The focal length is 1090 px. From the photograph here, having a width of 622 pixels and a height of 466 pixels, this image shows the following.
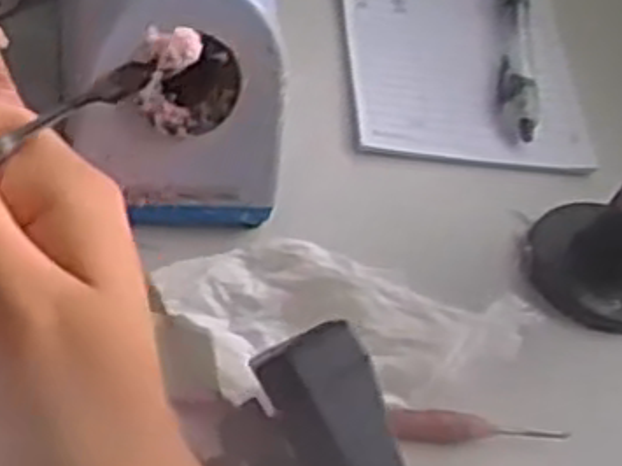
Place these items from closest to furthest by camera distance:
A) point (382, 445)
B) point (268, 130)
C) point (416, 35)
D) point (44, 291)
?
point (44, 291)
point (382, 445)
point (268, 130)
point (416, 35)

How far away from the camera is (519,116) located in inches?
20.21

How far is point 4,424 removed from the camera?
239 millimetres

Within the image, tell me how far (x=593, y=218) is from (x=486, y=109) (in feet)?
0.261

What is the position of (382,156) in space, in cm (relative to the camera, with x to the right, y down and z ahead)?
(2.9, -3.2, 49.4)

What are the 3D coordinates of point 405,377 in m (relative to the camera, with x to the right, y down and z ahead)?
(0.030, 0.049, 0.384)

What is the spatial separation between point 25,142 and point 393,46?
1.013ft

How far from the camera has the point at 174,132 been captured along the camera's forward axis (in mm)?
412

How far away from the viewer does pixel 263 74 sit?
413 millimetres

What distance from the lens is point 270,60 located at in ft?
1.351

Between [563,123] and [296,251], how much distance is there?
14.5 cm

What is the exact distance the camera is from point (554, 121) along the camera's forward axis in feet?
1.685

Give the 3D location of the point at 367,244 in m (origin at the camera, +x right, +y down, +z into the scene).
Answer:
(0.021, 0.005, 0.463)

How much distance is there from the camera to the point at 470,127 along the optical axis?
0.513 m

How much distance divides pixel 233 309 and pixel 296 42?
0.528 feet

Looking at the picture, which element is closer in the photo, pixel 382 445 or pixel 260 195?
pixel 382 445

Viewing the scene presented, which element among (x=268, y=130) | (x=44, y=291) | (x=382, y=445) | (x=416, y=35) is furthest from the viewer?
(x=416, y=35)

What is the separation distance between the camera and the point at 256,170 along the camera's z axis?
1.420 ft

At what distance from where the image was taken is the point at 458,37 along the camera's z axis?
549 millimetres

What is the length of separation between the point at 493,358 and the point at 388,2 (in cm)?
22.0

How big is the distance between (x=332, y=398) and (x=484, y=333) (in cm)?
10.8

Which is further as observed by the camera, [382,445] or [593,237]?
[593,237]

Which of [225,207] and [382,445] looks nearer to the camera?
[382,445]
